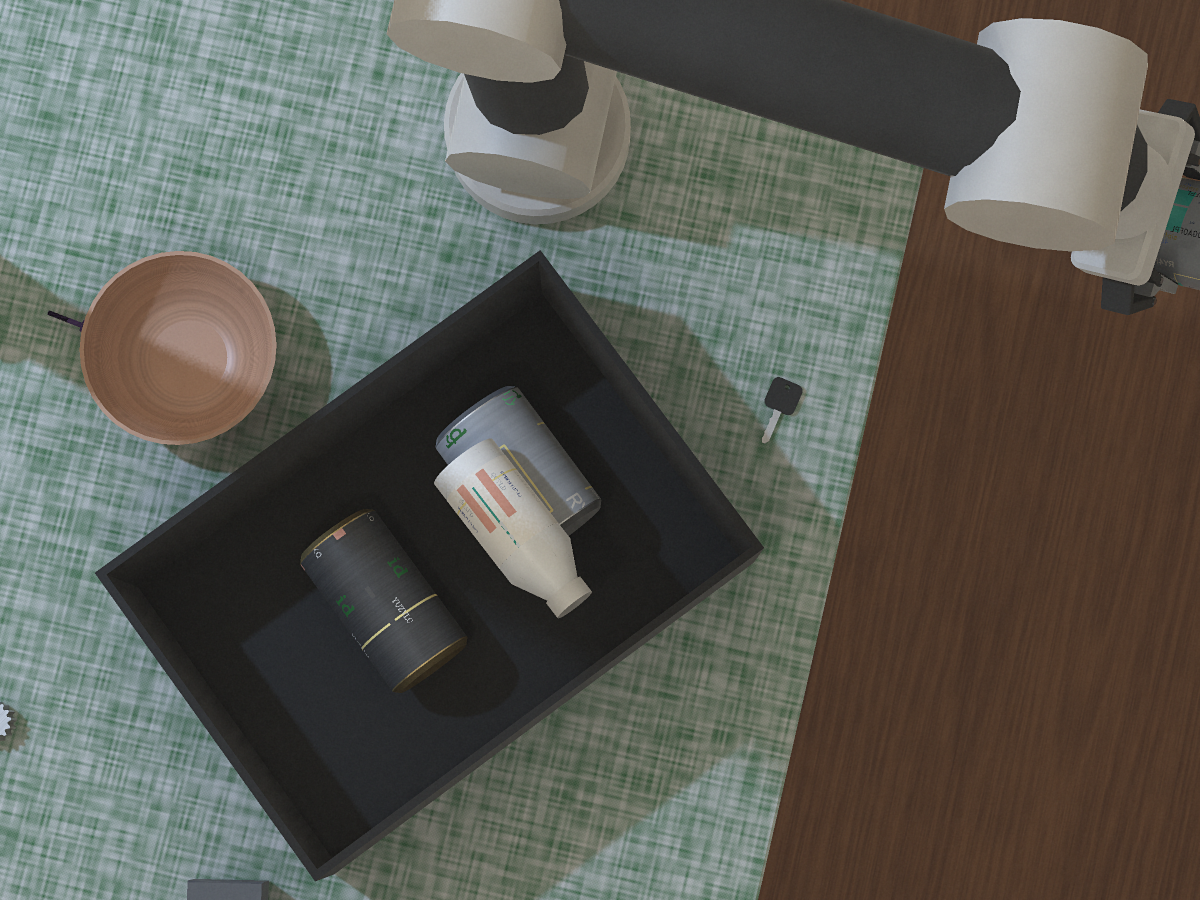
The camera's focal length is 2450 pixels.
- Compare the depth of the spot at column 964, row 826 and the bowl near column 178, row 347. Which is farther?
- The spot at column 964, row 826
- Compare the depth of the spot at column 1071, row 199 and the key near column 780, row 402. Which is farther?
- The key near column 780, row 402
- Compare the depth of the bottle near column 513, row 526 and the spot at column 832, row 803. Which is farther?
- The spot at column 832, row 803
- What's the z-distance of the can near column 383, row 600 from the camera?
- ~1.73 meters
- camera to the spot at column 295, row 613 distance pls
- ~1.80 meters
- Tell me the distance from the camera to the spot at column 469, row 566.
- ~1.80 meters
